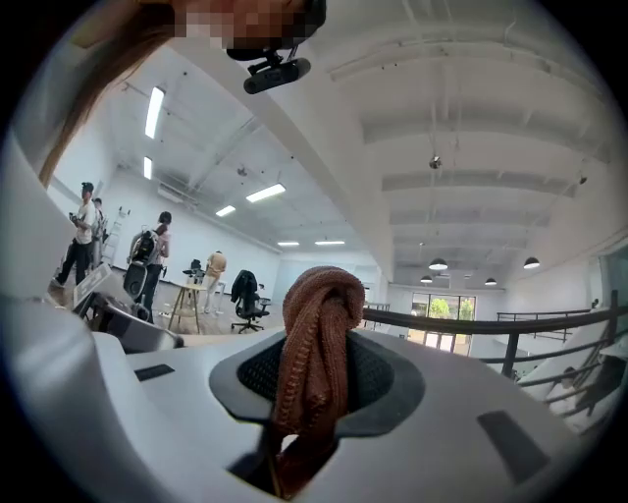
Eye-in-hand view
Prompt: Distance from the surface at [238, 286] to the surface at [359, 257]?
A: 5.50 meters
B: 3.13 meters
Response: A

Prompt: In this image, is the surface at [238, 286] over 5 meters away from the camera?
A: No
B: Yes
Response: A

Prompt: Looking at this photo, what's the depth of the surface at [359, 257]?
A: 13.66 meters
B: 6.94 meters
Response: B

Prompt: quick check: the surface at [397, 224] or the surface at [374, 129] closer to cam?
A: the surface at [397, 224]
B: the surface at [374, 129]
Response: B

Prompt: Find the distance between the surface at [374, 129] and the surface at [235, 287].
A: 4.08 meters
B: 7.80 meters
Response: A

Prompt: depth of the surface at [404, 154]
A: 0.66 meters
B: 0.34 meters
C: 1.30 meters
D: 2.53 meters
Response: D

